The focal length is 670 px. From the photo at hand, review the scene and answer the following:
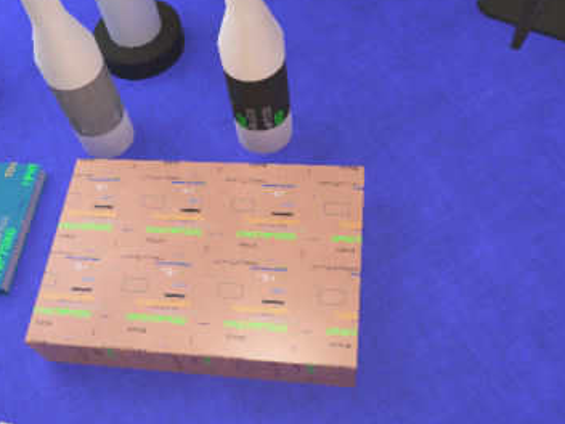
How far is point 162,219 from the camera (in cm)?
61.4

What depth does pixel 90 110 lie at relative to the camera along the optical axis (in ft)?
2.145

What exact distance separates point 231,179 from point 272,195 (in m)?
0.043

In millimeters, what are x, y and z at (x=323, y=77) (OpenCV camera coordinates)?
(45, -151, 757)

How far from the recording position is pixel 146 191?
63.1cm

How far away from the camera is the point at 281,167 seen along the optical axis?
63.3cm

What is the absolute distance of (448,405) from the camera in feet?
1.858

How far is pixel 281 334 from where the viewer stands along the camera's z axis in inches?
21.63

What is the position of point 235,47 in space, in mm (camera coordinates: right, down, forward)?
(-42, -145, 585)

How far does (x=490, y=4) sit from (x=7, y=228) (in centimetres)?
58.8

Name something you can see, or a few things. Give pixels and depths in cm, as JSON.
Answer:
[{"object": "bottle", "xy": [252, 55], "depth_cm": 58.7}]

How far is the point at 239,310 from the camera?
22.15 inches

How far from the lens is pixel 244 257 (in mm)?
588
